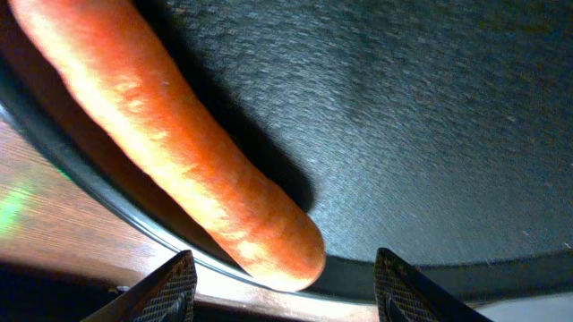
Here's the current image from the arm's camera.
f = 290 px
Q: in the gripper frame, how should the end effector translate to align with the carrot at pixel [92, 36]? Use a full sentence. The end effector points straight at the carrot at pixel [92, 36] after shifting 4.3 cm left and 6.9 cm up.
